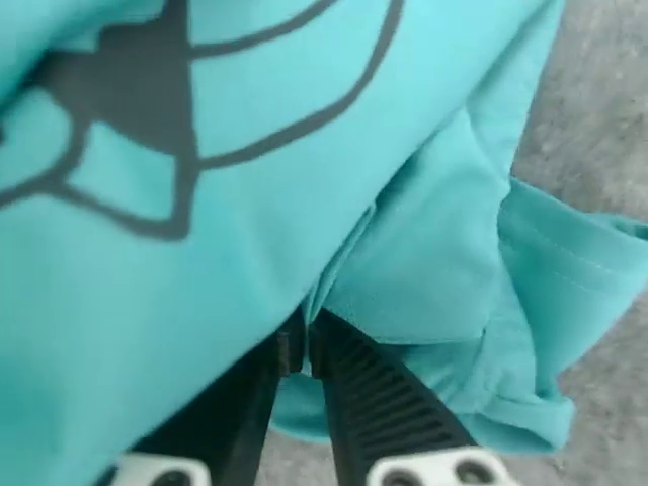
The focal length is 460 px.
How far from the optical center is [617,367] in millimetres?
154

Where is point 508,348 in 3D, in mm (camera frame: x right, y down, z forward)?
(50, 30, 132)

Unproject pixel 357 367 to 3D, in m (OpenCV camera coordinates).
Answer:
(0.006, 0.028, 0.104)

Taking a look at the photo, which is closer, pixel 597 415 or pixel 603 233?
pixel 603 233

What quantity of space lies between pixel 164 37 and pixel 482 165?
77 mm

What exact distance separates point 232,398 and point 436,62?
0.081 m

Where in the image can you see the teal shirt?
[204,203]

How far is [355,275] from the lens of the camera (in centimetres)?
12.1

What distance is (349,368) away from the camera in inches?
4.09

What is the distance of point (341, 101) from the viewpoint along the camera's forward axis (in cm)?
8.8

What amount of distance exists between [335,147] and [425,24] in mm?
31

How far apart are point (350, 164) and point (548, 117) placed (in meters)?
0.079

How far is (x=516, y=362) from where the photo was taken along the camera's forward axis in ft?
0.433

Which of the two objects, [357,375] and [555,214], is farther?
[555,214]

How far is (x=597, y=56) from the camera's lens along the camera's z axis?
5.27 inches

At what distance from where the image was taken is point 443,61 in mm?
97

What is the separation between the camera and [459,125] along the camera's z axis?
0.366 ft

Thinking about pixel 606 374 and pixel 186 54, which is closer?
pixel 186 54
